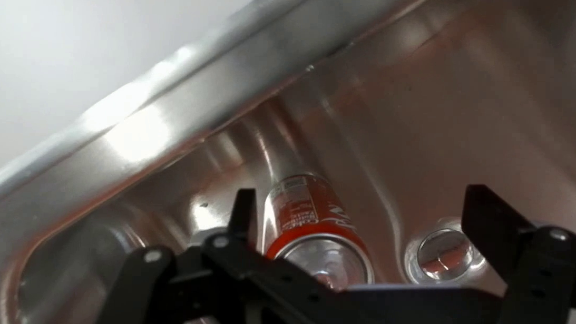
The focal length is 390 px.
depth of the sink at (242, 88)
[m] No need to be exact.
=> 0.14 metres
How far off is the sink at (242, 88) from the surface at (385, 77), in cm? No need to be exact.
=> 14 centimetres
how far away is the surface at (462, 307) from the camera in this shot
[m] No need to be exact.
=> 0.09 metres
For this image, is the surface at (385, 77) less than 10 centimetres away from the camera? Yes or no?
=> no
